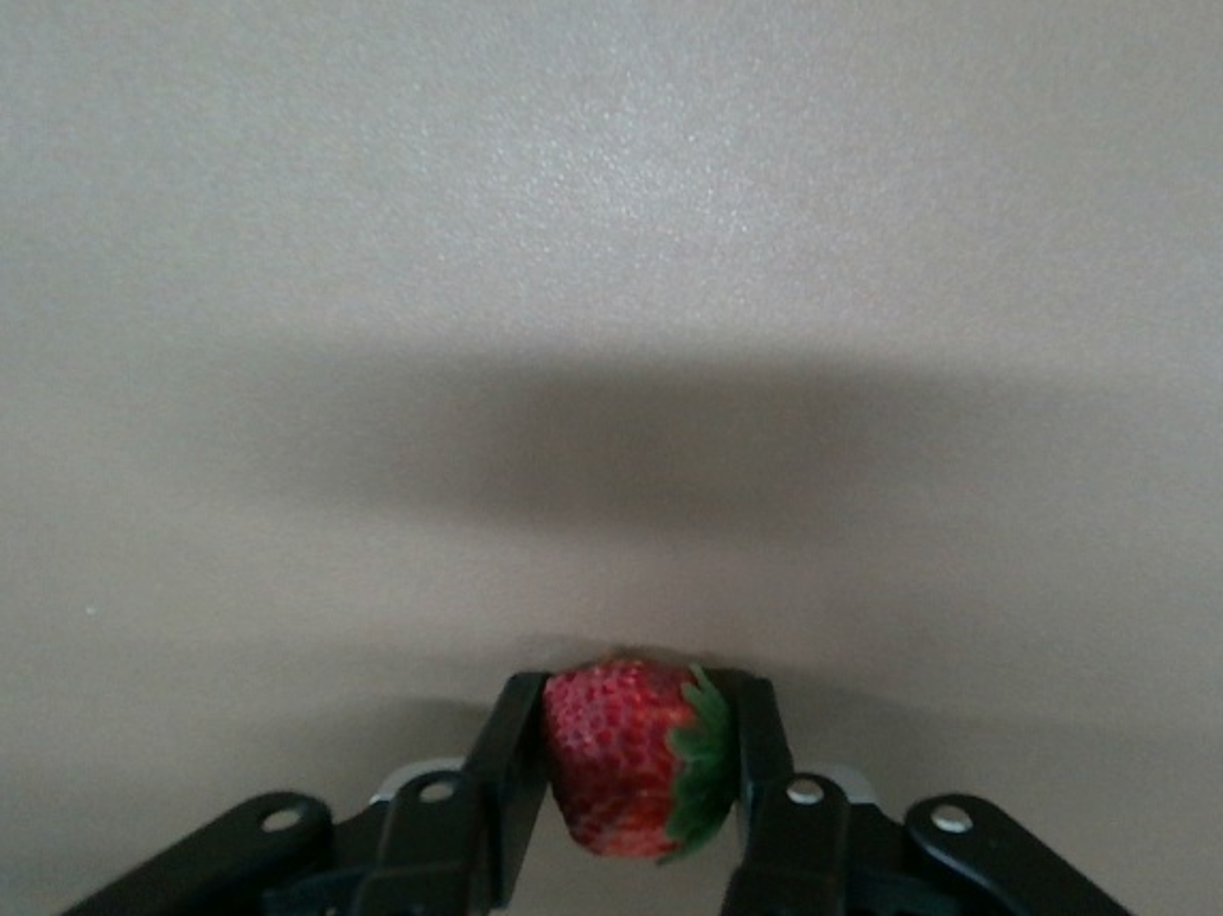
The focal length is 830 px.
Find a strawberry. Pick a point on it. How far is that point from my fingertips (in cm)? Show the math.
Where the fingertips would meet: pixel (637, 725), depth ≈ 16.4 cm
Strawberry: pixel (630, 756), depth ≈ 13.2 cm
Ahead = object depth − fingertip depth = 13.2 − 16.4 = -3.2 cm
Right of the fingertips ≈ 0.1 cm
Down from the fingertips ≈ -0.7 cm
Straight-line distance = √(ahead² + right² + down²) = √((-3.2)² + 0.1² + (-0.7)²) = 3.3 cm
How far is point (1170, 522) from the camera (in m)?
0.149
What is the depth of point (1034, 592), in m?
0.150
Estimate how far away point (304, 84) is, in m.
0.136
